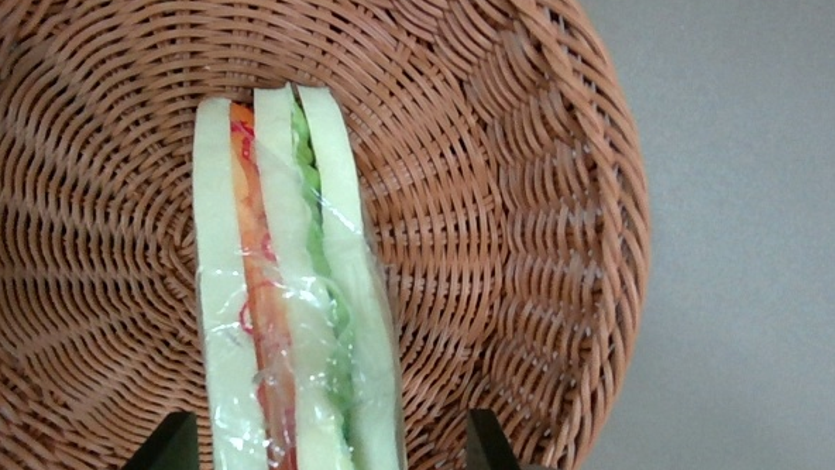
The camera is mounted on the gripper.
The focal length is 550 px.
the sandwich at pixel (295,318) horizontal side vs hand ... left
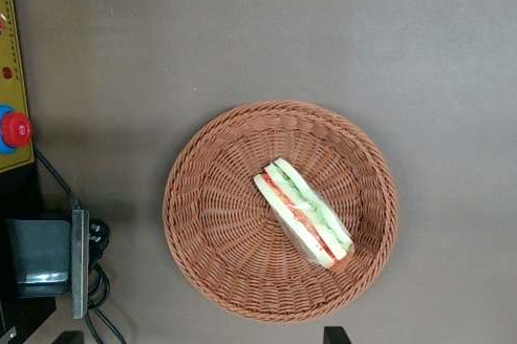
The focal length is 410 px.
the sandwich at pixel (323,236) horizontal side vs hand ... right
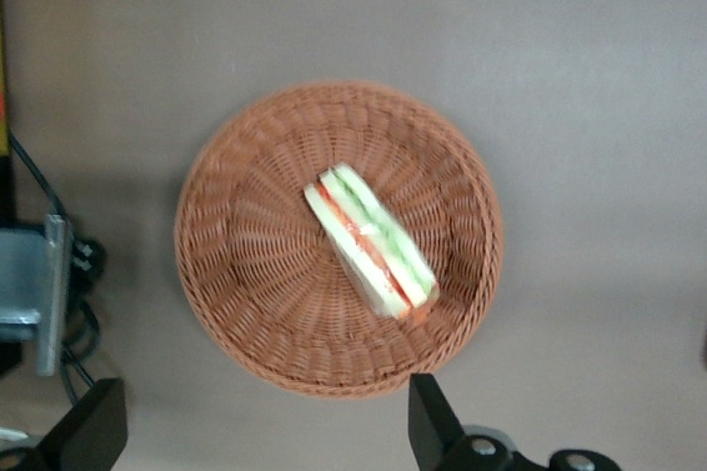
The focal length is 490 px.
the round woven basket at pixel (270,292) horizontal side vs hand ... left
